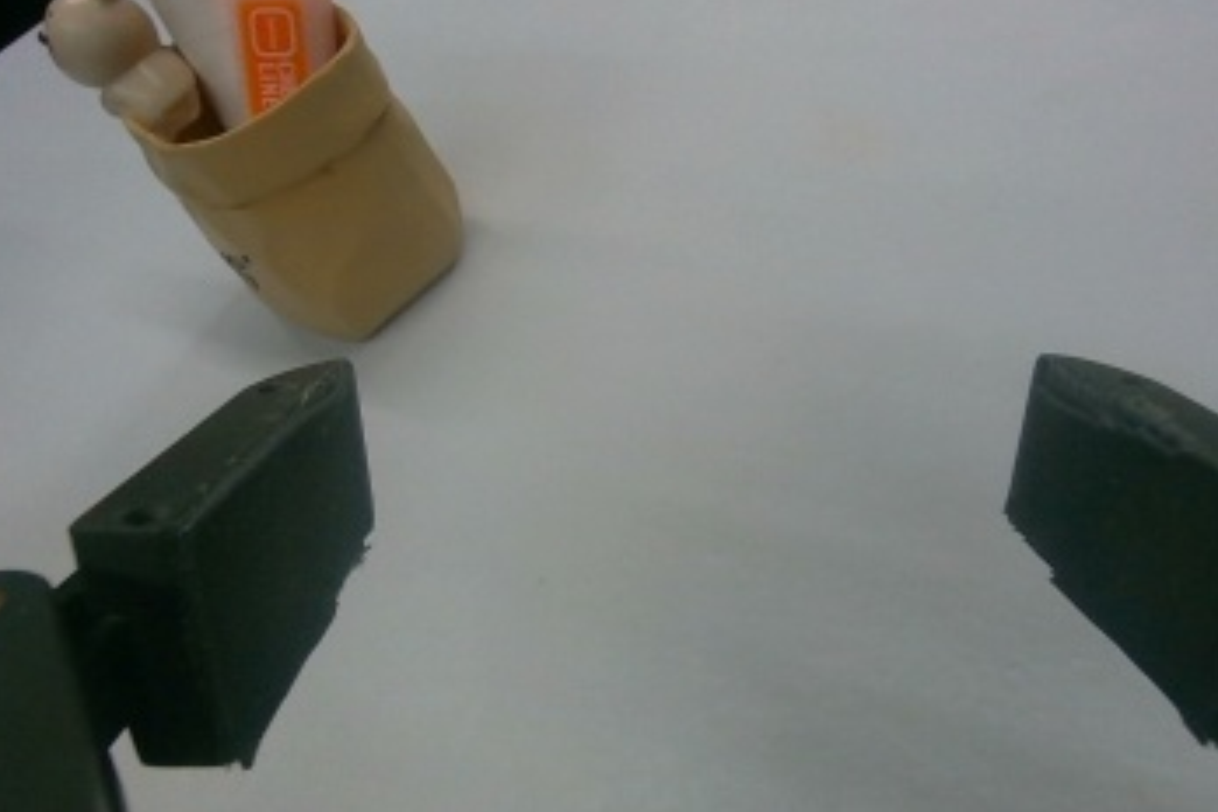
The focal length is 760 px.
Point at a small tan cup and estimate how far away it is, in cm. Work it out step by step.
Location: (313, 194)
Edge pixels: (217, 249), (414, 129)
Apparent size = sqrt((414 - 217)^2 + (249 - 129)^2) = 231 px
Real size: about 6.6 cm
Depth = focal length * real size / apparent size = 760 * 6.6 / 231 = 21.7 cm
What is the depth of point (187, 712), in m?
0.07
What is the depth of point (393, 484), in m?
0.21
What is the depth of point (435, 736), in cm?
16.2
